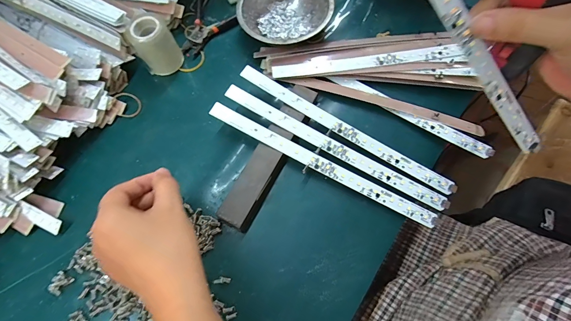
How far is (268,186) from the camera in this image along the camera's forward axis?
0.347 metres

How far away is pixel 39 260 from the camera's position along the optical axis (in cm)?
33.4

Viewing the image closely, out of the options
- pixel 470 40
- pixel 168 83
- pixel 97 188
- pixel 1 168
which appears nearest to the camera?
pixel 470 40

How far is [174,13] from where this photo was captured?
0.425 meters

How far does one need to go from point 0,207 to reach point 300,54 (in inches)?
15.59

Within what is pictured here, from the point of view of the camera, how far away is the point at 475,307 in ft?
1.030

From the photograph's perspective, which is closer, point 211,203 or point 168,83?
point 211,203

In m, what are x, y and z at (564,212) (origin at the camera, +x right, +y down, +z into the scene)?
(0.463, 0.087, 0.501)

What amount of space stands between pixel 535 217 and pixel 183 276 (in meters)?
0.571

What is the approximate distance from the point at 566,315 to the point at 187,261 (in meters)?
0.267

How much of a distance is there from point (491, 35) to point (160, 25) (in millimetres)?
350

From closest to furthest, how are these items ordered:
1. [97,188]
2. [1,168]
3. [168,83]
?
[1,168] → [97,188] → [168,83]

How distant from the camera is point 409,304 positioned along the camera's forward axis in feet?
1.182

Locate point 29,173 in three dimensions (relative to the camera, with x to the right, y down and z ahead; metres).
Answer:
(-0.280, 0.014, 0.330)

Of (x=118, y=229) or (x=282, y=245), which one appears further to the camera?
(x=282, y=245)

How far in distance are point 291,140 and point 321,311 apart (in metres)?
0.188

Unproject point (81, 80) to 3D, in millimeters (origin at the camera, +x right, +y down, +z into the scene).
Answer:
(-253, -100, 375)

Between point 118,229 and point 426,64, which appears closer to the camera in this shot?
point 118,229

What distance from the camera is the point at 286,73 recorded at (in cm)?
39.7

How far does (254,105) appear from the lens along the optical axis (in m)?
0.367

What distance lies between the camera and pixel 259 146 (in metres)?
0.356

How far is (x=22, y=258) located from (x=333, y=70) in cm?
42.6

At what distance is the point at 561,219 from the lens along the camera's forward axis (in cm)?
49.7
